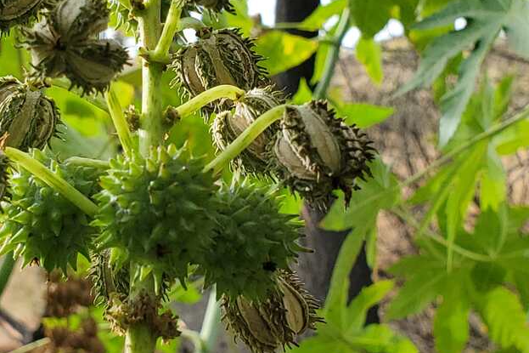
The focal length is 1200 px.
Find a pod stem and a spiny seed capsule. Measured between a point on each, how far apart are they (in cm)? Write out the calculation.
Pod stem: at (52, 180), depth ≈ 25.3 cm
Spiny seed capsule: at (75, 43), depth ≈ 24.1 cm
Gap across the image ≈ 2.8 cm
Depth gap = 25.3 - 24.1 = 1.2 cm
Total distance = √(gap across the image² + depth gap²) = √(2.8² + 1.2²) = 3.0 cm
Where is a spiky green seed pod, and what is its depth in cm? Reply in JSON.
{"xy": [159, 210], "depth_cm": 24.4}
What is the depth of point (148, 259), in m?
0.24
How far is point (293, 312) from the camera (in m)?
0.27
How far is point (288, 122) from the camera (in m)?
0.25
